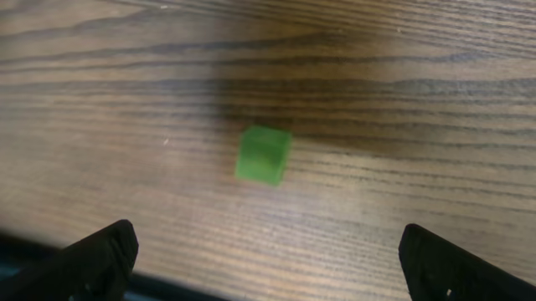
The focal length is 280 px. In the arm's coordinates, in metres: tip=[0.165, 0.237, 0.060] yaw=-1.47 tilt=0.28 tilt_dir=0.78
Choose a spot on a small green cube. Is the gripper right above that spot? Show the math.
Small green cube: pixel (264, 155)
Spot straight below the gripper: (291, 166)
Error right in the picture ≈ -0.013 m
Error up in the picture ≈ 0.015 m
Picture right, in the arm's axes = (cos(yaw), sin(yaw)) = (cos(-1.47), sin(-1.47)) = (0.101, -0.995)
Picture up, in the arm's axes = (-sin(yaw), cos(yaw)) = (0.995, 0.101)
Move = error right × picture right + error up × picture up = -0.013 × (0.101, -0.995) + 0.015 × (0.995, 0.101) = (0.014, 0.014) m
Goal = tip + move = (0.165, 0.237) + (0.014, 0.014) = (0.179, 0.251) m
Distance to move = √(0.014² + 0.014²) = 0.01980 m
Lined up (within 0.02 m)? 0.01980 < 0.02, so yes
